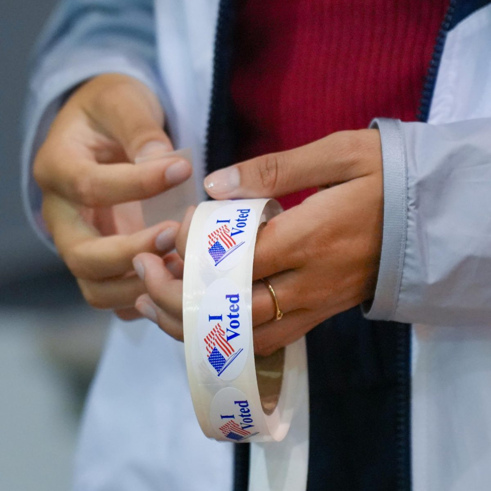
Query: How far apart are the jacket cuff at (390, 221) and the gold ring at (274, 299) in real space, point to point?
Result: 5.9 cm
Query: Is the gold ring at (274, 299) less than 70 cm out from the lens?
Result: Yes
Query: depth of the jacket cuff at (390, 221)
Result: 32.5 cm
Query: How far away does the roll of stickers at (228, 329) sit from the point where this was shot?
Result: 31.1 cm
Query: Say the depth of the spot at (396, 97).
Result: 39.7 cm
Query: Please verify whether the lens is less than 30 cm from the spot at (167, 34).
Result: No
